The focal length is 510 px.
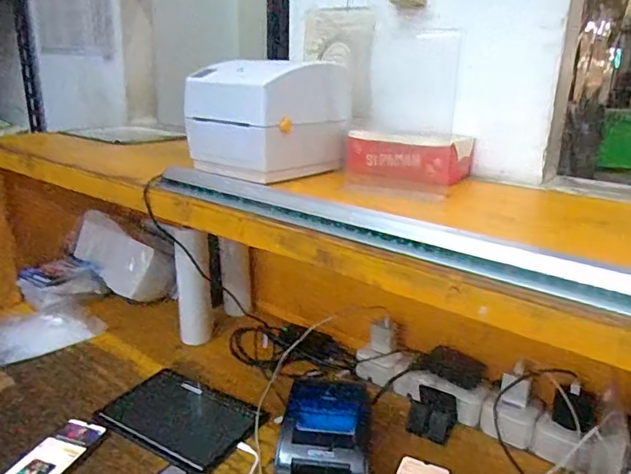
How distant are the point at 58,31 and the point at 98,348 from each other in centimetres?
95.1

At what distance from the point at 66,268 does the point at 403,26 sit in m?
0.942

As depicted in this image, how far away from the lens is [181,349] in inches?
42.22

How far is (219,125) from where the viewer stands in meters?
0.754

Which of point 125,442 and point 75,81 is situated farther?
point 75,81

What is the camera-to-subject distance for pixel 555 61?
73.4cm

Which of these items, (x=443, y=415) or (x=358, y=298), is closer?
(x=443, y=415)

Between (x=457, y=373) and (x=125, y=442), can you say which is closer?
(x=125, y=442)

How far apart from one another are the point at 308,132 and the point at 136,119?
0.769m

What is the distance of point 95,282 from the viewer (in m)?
1.205

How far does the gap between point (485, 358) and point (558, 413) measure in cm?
14.6

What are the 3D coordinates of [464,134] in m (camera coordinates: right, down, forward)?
(0.245, -0.168, 0.844)

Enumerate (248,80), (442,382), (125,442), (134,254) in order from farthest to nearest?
(134,254)
(442,382)
(125,442)
(248,80)

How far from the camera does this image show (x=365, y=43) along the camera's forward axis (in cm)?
90.8

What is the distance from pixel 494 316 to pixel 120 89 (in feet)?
4.098

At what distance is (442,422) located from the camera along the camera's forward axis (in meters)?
0.819

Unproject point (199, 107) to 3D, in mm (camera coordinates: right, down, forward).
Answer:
(-171, -192, 761)

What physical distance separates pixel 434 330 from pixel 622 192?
38.0 centimetres

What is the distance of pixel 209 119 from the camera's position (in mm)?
760

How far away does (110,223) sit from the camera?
123.0 cm

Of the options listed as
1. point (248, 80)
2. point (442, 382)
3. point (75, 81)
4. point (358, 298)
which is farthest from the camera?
point (75, 81)

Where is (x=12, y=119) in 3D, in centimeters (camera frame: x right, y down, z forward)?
(-114.1, -44.1, 193.4)

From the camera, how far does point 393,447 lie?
0.807 meters
